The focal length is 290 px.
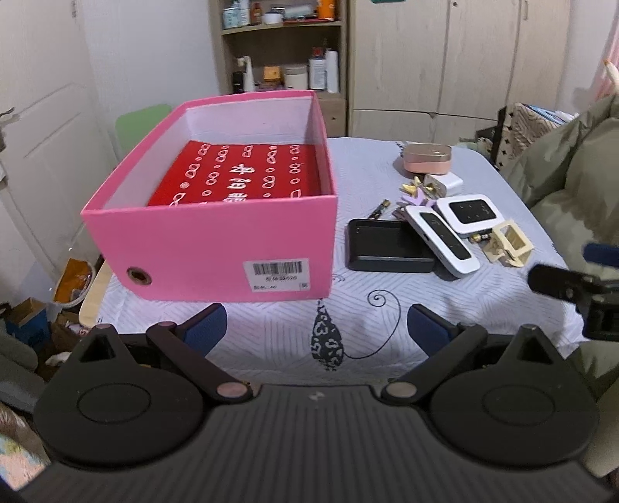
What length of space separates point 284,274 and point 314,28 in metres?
1.31

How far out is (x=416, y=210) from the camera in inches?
11.82

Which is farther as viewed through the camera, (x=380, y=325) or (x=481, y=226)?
(x=481, y=226)

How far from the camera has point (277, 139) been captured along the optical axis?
1.440ft

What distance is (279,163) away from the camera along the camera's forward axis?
38.4 centimetres

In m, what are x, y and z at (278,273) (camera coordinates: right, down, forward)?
(-0.030, 0.026, 0.229)

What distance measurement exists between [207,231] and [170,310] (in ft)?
0.37

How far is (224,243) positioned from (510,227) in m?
0.31

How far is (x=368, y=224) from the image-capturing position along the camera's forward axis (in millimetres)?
312

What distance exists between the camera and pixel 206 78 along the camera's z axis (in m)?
1.26

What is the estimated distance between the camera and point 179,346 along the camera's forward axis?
74 mm

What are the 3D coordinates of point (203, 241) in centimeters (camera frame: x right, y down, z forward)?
(-8.2, 0.1, 20.0)

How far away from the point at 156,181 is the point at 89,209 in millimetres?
133

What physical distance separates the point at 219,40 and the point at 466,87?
102.9 cm

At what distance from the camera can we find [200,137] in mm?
409

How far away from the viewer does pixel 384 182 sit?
1.323 ft

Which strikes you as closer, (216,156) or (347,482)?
(347,482)

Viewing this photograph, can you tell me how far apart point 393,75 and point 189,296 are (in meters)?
1.09

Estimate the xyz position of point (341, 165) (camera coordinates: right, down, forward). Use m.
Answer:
(0.038, -0.115, 0.437)

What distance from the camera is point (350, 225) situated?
0.31 m

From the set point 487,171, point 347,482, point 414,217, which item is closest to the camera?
point 347,482

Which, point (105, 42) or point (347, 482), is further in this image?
point (105, 42)

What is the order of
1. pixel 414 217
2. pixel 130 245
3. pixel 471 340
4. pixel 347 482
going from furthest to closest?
pixel 414 217, pixel 130 245, pixel 471 340, pixel 347 482
